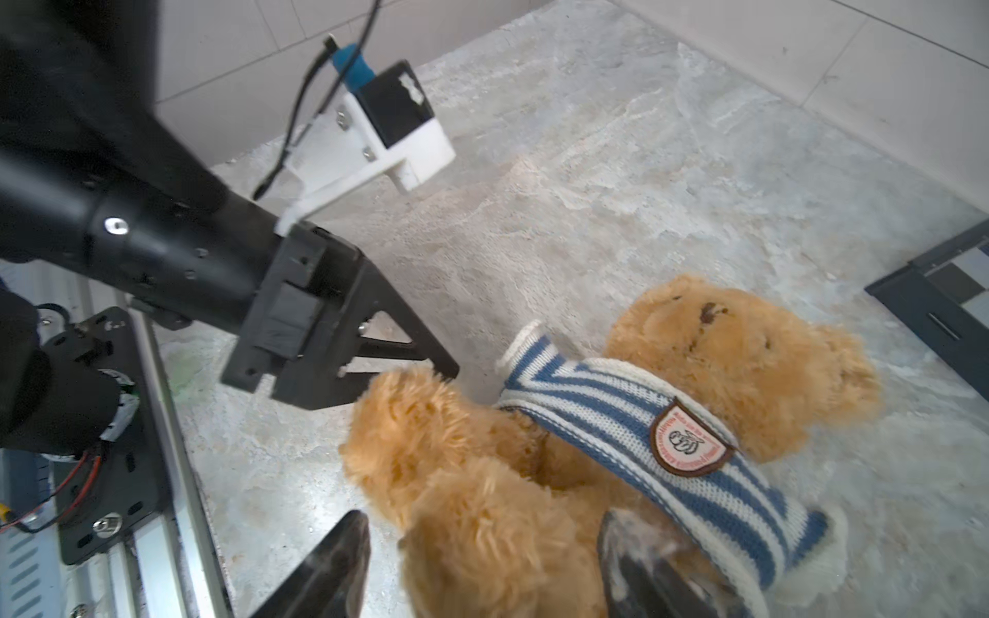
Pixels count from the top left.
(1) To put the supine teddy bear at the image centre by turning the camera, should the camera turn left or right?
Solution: Right.
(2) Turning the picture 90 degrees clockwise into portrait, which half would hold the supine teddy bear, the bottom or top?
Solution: Bottom.
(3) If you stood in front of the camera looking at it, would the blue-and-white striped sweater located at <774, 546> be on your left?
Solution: Yes.
